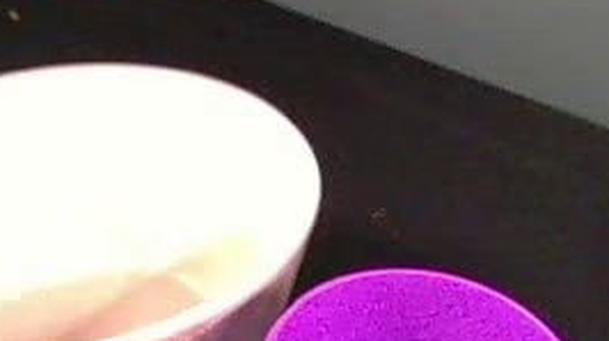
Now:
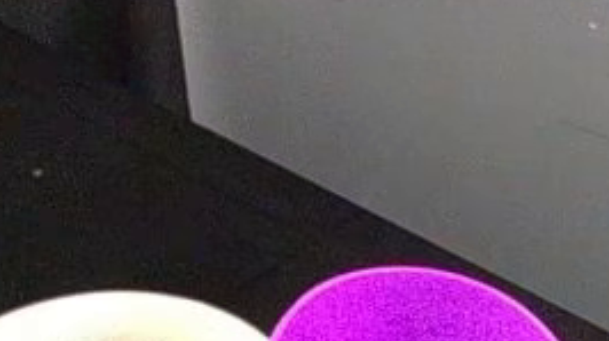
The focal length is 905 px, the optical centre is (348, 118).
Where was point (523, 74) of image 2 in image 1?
out of view
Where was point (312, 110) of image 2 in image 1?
out of view
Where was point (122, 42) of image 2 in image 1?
out of view
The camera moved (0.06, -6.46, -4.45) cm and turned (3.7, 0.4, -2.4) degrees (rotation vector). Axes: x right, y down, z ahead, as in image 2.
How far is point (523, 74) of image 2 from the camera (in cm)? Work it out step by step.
Match in image 1: out of view, so can't triangulate
Depth by eye ~ 79.2 cm
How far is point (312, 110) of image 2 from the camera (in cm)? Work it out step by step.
Match in image 1: out of view, so can't triangulate
Depth by eye ~ 97.7 cm
